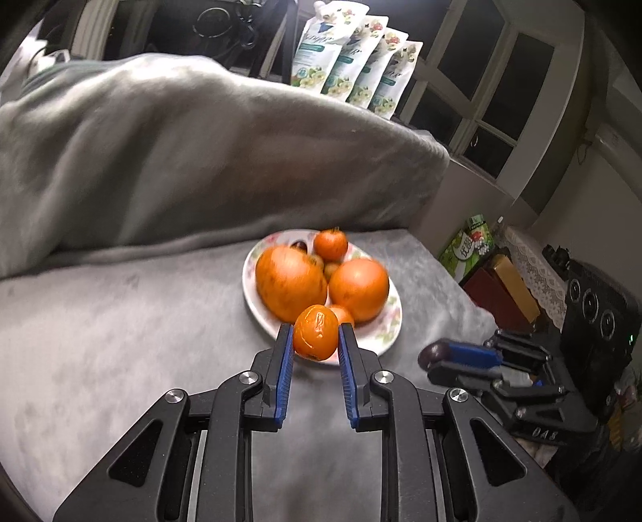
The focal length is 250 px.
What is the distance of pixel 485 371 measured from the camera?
4.86 inches

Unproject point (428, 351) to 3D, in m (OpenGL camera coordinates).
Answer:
(0.076, -0.057, -0.148)

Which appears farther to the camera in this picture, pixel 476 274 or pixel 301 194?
pixel 476 274

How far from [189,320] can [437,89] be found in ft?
5.561

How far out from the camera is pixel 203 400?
68mm

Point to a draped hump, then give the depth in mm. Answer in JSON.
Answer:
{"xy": [181, 152], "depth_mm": 190}

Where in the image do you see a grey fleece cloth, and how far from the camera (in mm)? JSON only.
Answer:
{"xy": [120, 322], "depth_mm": 170}

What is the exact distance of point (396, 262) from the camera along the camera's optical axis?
1.282 feet

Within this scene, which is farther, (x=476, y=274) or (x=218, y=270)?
(x=476, y=274)

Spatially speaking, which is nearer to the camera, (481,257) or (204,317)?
(204,317)

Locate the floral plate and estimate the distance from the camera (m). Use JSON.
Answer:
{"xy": [391, 329], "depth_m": 0.246}

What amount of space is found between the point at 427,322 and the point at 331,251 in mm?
168

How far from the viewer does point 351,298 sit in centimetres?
23.0

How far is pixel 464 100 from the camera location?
1.237 metres

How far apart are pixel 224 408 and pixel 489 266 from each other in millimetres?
880

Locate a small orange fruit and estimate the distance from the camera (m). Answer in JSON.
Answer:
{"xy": [315, 331], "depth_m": 0.111}

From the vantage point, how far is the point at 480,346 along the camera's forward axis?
0.152 meters

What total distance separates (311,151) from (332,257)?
0.128 meters

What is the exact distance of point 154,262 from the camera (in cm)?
23.2

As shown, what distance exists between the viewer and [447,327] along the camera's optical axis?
0.304 m

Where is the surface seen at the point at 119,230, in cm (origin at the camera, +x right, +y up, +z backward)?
(-22.2, 4.1, -21.1)
